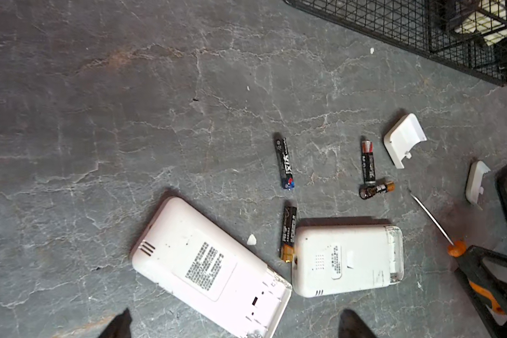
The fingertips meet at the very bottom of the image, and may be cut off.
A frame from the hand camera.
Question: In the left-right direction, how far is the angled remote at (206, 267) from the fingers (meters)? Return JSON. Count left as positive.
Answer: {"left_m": 0.018}

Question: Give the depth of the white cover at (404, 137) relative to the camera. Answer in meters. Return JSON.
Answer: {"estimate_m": 0.362}

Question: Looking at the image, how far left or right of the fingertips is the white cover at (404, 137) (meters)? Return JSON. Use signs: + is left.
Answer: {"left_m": -0.193}

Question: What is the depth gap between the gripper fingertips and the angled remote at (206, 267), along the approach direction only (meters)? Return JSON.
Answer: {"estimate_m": 0.111}

